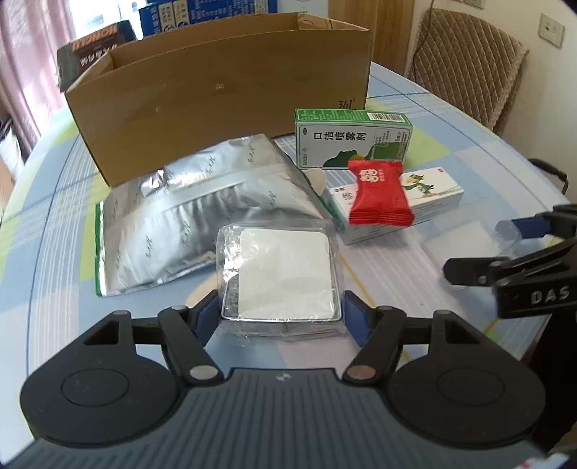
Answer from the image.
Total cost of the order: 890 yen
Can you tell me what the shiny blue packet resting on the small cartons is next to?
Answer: The shiny packet resting on the small cartons is red, not blue, and it is next to the silver bag.
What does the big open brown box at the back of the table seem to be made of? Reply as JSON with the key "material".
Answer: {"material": "cardboard"}
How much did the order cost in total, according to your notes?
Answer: 890 yen
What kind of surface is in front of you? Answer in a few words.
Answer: A table with a striped cloth
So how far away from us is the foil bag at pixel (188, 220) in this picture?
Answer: 6.4 inches
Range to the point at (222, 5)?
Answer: 14.2 inches
